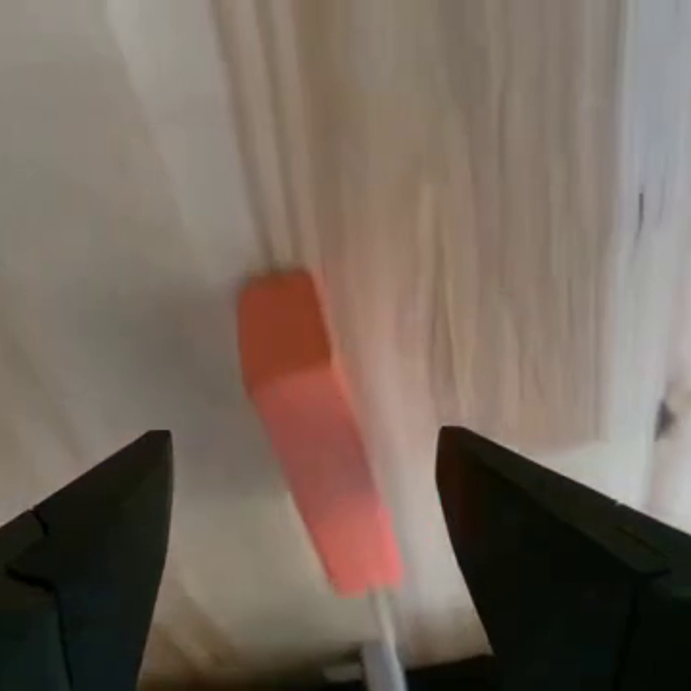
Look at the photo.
The physical length of the red block comes to roughly 0.068 m.
In reality, the red block is 0.014 m wide.
The red block appears at a camera distance of 0.107 m.
